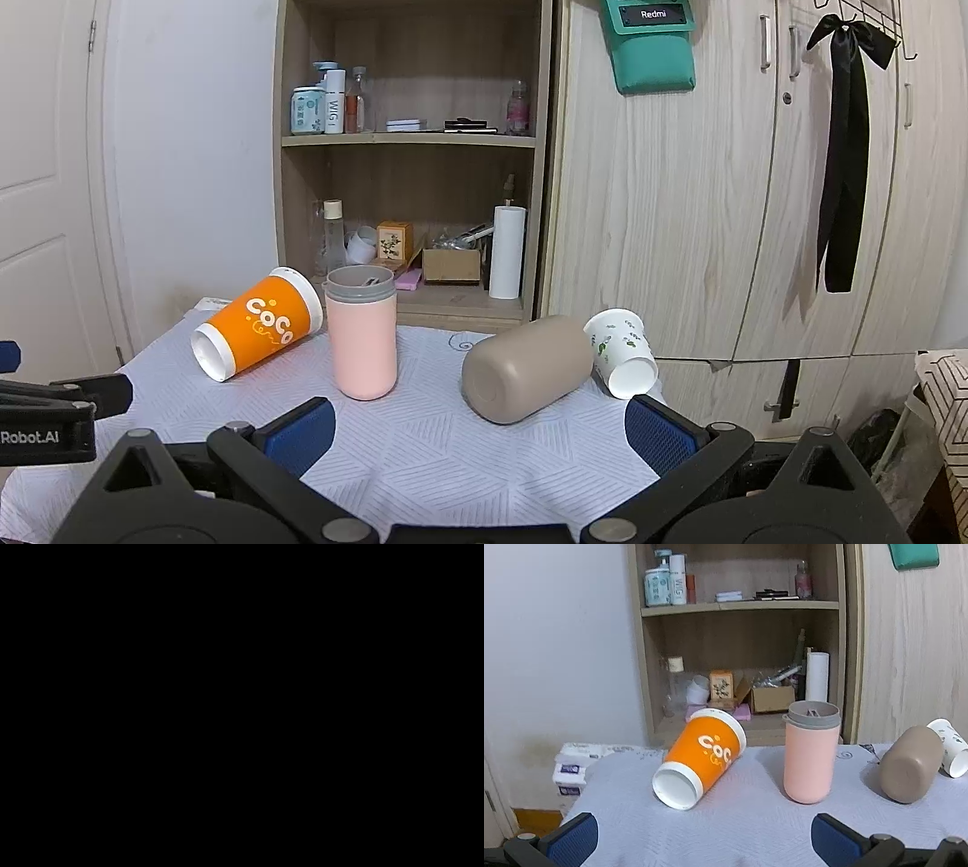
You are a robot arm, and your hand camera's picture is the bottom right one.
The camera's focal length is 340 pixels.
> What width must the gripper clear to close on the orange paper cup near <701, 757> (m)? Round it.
0.07 m
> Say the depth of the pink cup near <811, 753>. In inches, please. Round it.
14 in
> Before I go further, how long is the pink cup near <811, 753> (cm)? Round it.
12 cm
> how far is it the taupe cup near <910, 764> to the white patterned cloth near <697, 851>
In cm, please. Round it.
26 cm
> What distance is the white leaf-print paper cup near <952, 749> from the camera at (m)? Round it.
0.39 m
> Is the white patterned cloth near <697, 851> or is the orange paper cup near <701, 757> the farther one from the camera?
the orange paper cup
